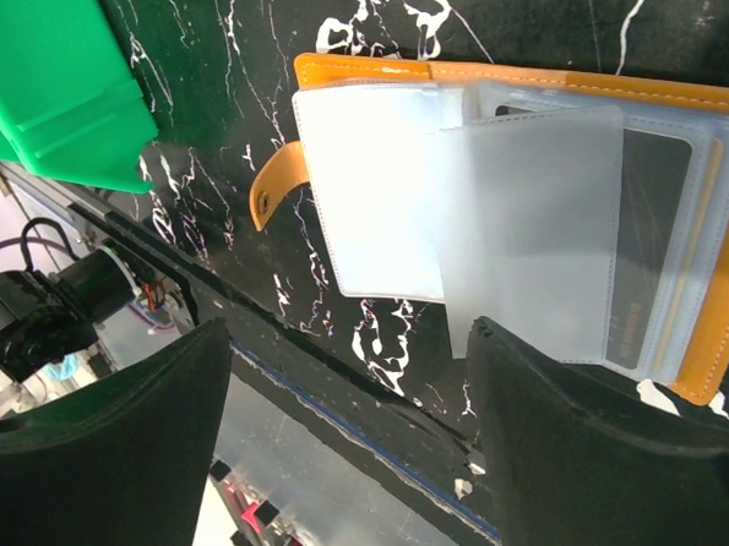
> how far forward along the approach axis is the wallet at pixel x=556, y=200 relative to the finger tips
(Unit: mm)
Close to 32 mm.
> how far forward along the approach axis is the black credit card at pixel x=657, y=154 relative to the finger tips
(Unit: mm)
Close to 22 mm.
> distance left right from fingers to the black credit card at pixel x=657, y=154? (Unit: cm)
Roughly 7.8 cm right.
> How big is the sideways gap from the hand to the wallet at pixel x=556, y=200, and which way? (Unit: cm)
About 6.2 cm right, I think.
